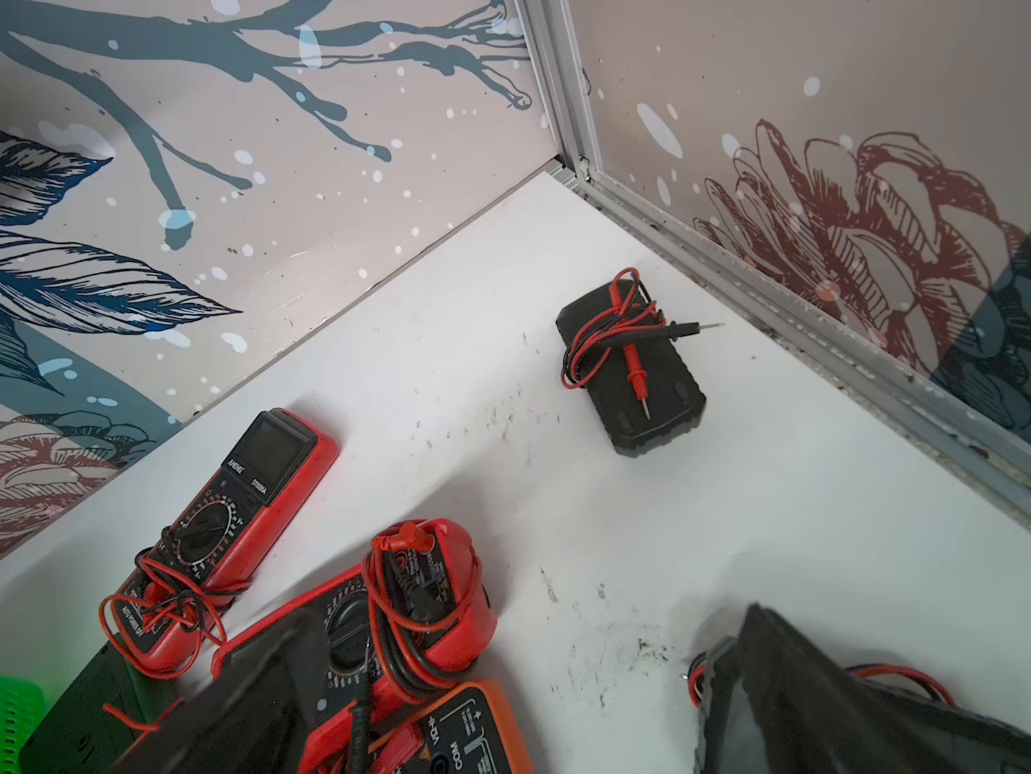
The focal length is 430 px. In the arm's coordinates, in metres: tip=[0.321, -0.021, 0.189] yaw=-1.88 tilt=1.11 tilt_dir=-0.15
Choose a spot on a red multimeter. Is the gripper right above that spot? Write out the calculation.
Red multimeter: at (192, 571)
Spot straight below the gripper: (633, 684)
Error right in the picture ≈ -0.318 m
Error up in the picture ≈ 0.068 m
Picture right, in the arm's axes = (cos(yaw), sin(yaw)) = (cos(-1.88), sin(-1.88)) = (-0.304, -0.953)
Picture up, in the arm's axes = (-sin(yaw), cos(yaw)) = (0.953, -0.304)
Move = error right × picture right + error up × picture up = -0.318 × (-0.304, -0.953) + 0.068 × (0.953, -0.304) = (0.161, 0.282) m
New position = tip + move = (0.321, -0.021) + (0.161, 0.282) = (0.482, 0.261) m
Length of the move = √(0.161² + 0.282²) = 0.325 m
Lined up (within 0.02 m)? 0.325 ≥ 0.02, so no
